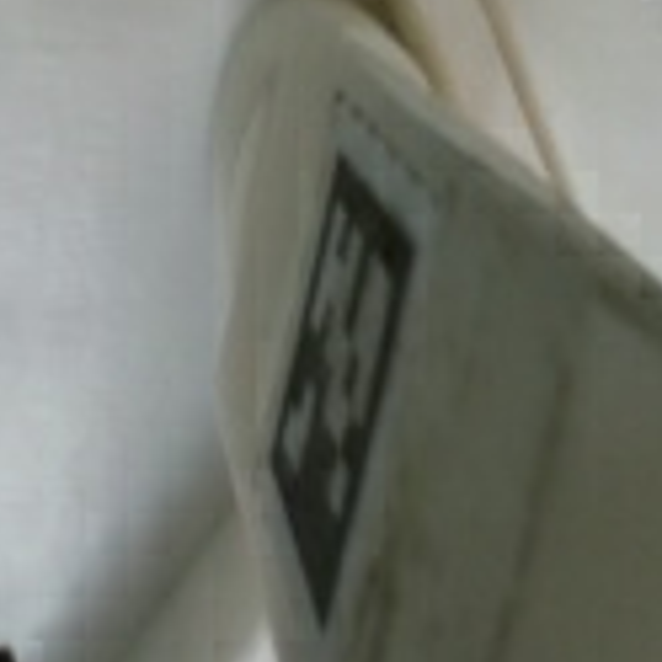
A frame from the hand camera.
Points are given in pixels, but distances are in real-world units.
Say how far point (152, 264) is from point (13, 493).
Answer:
3.3 centimeters
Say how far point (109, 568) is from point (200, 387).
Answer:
2.5 centimeters
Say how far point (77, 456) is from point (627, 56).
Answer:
9.5 centimeters
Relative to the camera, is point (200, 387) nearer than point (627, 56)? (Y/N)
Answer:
N
